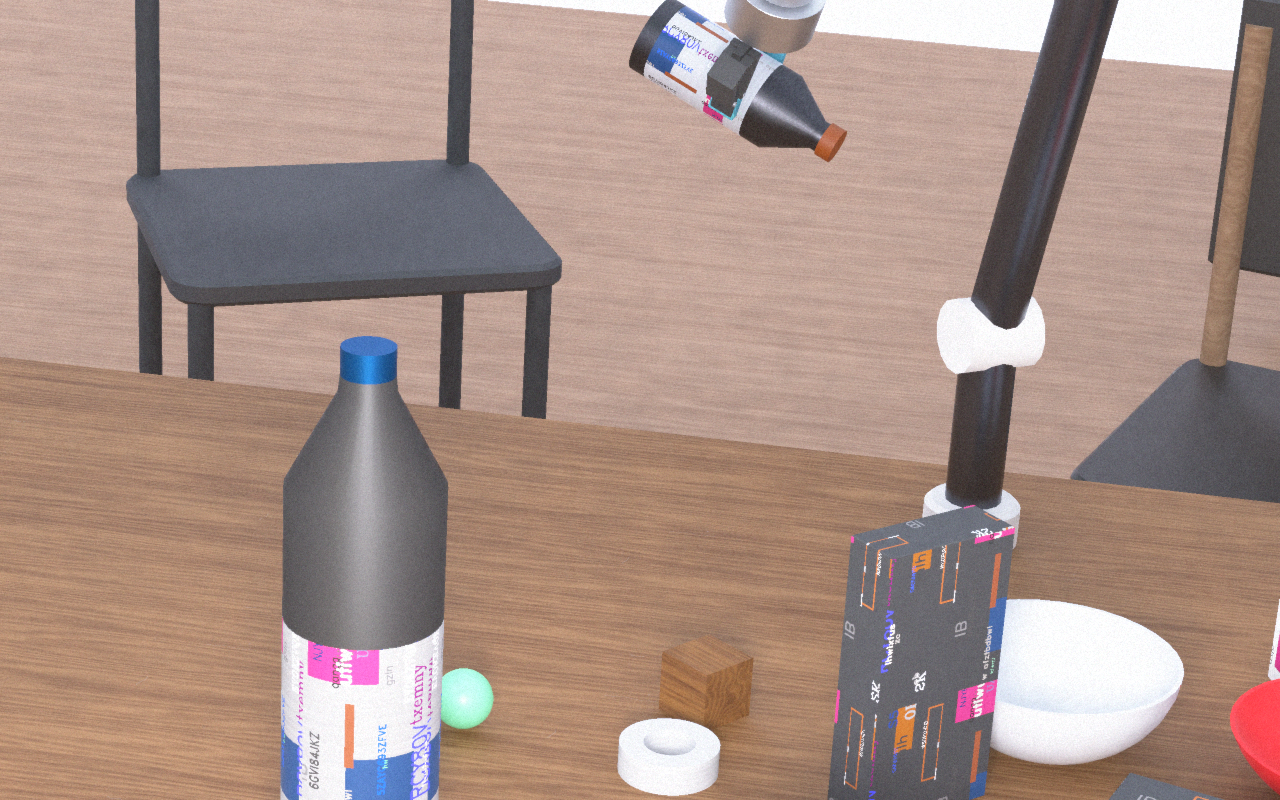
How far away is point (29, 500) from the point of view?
200.1 centimetres

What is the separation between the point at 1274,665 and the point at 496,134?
3.500 meters

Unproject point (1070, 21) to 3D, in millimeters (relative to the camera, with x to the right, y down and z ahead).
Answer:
(280, -246, 1799)

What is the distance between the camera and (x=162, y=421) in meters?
2.154

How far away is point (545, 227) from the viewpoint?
4689 mm

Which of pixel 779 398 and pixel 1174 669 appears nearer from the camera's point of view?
pixel 1174 669

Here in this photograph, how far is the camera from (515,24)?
600.1 centimetres

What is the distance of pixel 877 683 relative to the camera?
5.211 ft

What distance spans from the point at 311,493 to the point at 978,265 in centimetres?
327.5

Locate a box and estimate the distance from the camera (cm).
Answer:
(921, 658), 160.0 cm

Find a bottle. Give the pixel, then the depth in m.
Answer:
(768, 97), 2.258 m

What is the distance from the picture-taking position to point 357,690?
1.476 meters

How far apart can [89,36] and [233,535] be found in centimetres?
392.8

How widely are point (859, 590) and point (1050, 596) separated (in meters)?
0.393

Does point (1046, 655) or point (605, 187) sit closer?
point (1046, 655)

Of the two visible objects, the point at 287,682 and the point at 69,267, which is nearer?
the point at 287,682

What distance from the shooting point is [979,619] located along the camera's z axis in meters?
1.618

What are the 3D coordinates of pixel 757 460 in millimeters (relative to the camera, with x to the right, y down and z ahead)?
(91, 47, 2147)

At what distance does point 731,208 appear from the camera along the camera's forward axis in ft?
15.903
